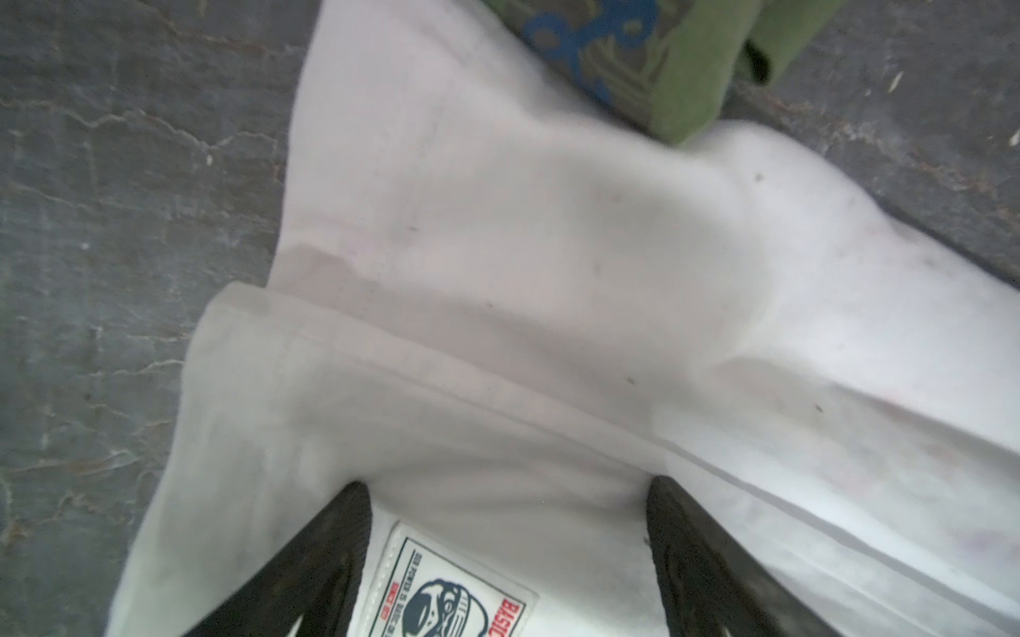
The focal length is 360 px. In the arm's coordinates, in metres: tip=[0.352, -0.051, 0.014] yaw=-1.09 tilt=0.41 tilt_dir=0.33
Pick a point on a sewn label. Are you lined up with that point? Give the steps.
Sewn label: at (447, 590)
Spot straight below the gripper: (504, 506)
Gap right in the picture ≈ -0.016 m
Gap up in the picture ≈ -0.022 m
Picture right, in the arm's axes = (cos(yaw), sin(yaw)) = (cos(-1.09), sin(-1.09)) = (0.462, -0.887)
Picture up, in the arm's axes = (-sin(yaw), cos(yaw)) = (0.887, 0.462)
Move = gap right · picture right + gap up · picture up = -0.016 · (0.462, -0.887) + (-0.022) · (0.887, 0.462) = (-0.027, 0.004) m
Target = tip + move = (0.352, -0.051) + (-0.027, 0.004) = (0.325, -0.047) m
Length of the move = √((-0.027)² + 0.004²) = 0.027 m
Lined up (within 0.02 m)? 0.027 ≥ 0.02, so no
